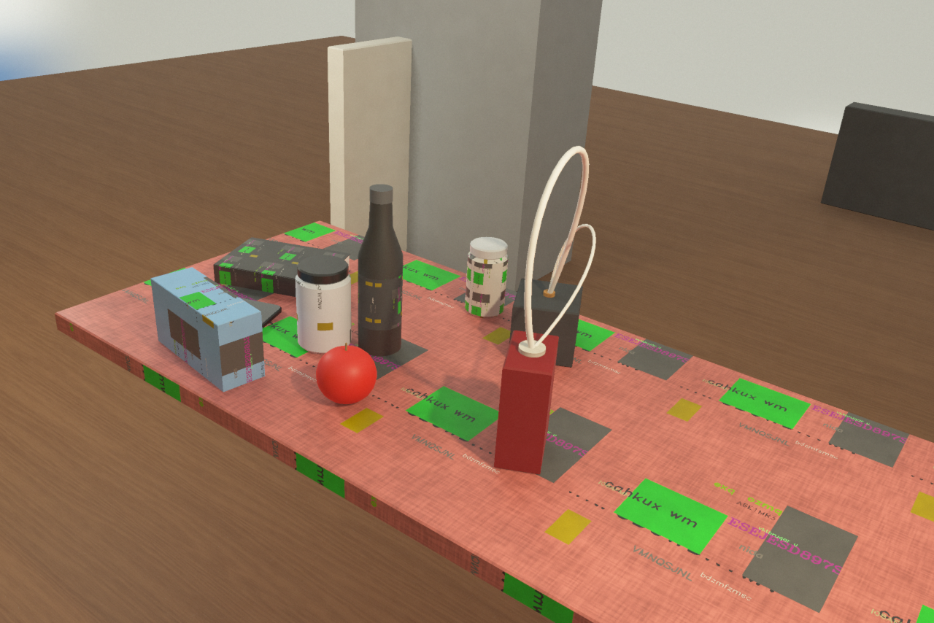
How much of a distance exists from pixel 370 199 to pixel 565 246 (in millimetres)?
258

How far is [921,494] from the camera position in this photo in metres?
0.95

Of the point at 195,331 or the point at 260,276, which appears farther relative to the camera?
the point at 260,276

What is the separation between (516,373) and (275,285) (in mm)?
552

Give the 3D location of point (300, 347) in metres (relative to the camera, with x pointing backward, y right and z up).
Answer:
(-1.168, -0.229, -0.050)

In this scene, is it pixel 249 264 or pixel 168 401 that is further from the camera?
pixel 168 401

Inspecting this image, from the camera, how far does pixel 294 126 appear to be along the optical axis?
14.704ft

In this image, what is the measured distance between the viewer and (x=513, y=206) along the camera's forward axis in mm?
2684

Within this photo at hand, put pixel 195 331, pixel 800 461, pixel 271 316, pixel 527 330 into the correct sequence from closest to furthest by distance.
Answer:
pixel 527 330 < pixel 800 461 < pixel 195 331 < pixel 271 316

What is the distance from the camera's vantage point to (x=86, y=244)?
296.5 centimetres

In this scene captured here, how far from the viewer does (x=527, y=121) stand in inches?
100.30

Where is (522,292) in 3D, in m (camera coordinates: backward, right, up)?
(-1.171, 0.076, 0.027)

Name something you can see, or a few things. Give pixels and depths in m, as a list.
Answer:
- bottle (380, 279): 1.106 m
- jar (486, 277): 1.240 m

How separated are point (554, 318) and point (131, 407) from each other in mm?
1370

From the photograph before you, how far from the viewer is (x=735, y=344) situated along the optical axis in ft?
8.42

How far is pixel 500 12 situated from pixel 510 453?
1856 millimetres

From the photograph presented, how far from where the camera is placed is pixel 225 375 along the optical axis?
3.444 ft

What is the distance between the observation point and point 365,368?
1.02m
